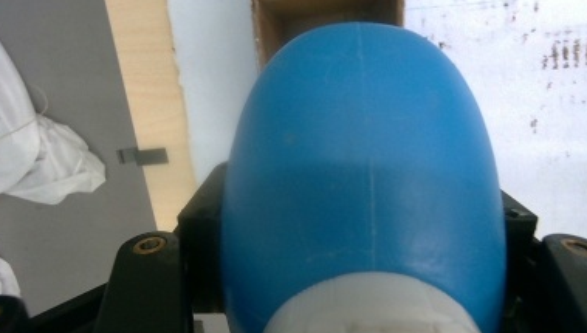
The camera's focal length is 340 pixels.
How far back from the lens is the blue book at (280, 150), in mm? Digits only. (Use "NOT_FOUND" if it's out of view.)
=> NOT_FOUND
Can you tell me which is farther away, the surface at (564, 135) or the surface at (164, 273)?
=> surface at (564, 135)
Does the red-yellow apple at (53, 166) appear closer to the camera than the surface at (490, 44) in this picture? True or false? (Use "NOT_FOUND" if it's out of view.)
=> NOT_FOUND
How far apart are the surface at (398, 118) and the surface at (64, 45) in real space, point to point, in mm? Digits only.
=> 1333
